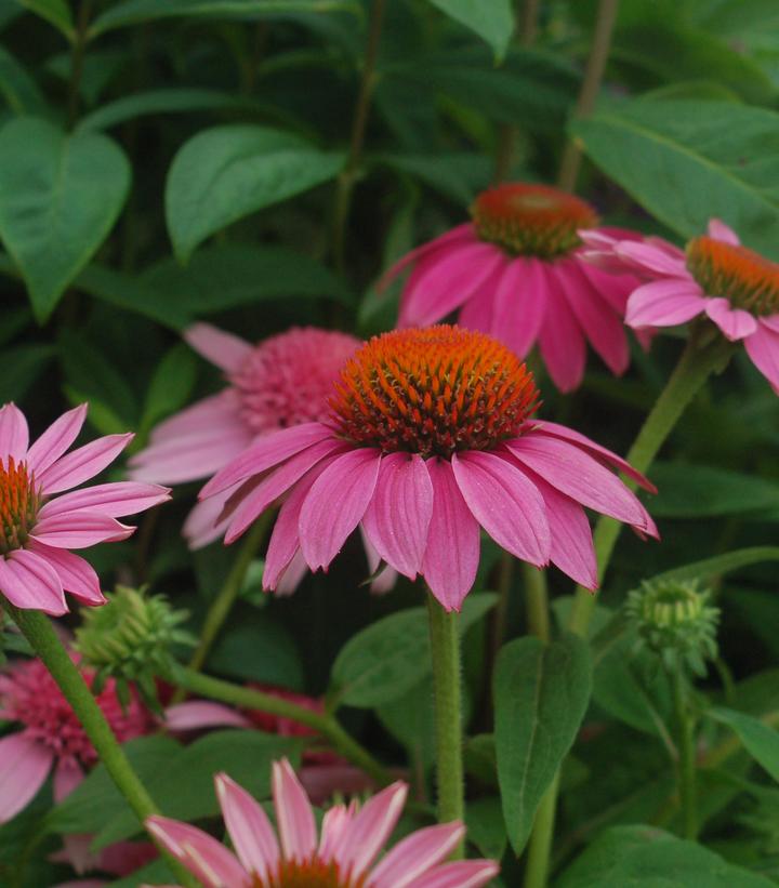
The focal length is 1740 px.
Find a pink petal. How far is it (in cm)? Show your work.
Location: (450, 540)
Edge pixels: (445, 460), (454, 609)
Apparent span = √((454 − 445)² + (609 − 460)²) = 149 px
Real span ≈ 2.7 cm
Depth = focal length × real span ÷ apparent span = 1740 × 2.7 ÷ 149 = 31.5 cm
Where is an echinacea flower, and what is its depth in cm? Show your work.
Location: (431, 467)
Edge pixels: (216, 474), (648, 484)
Apparent span = √((648 − 216)² + (484 − 474)²) = 432 px
Real span ≈ 8.1 cm
Depth = focal length × real span ÷ apparent span = 1740 × 8.1 ÷ 432 = 32.6 cm
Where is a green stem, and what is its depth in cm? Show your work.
Location: (447, 714)
Edge pixels: (432, 593), (456, 857)
Apparent span = √((456 − 432)² + (857 − 593)²) = 265 px
Real span ≈ 5.0 cm
Depth = focal length × real span ÷ apparent span = 1740 × 5.0 ÷ 265 = 32.8 cm
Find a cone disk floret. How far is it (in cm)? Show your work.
Location: (434, 392)
Edge pixels: (330, 402), (536, 389)
Apparent span = √((536 − 330)² + (402 − 389)²) = 206 px
Real span ≈ 4.0 cm
Depth = focal length × real span ÷ apparent span = 1740 × 4.0 ÷ 206 = 33.8 cm
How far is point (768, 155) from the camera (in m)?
0.452
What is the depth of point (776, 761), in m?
0.347
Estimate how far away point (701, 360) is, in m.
0.385
